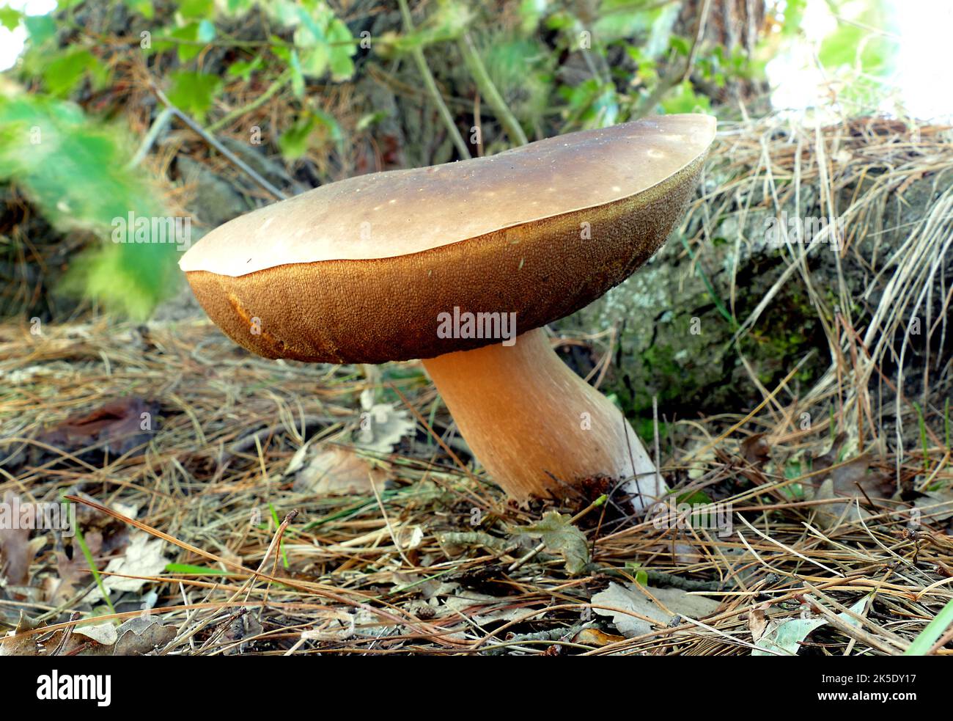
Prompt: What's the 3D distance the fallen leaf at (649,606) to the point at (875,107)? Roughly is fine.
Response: 26 cm.

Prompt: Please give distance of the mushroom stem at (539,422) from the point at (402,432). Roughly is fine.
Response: 11 cm.

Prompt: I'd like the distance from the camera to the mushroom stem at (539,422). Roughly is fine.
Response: 28 cm.

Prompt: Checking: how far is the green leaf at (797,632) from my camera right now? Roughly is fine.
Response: 20 cm.

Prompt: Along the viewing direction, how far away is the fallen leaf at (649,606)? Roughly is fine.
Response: 23 cm.

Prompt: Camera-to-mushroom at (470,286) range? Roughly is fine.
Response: 22 cm.

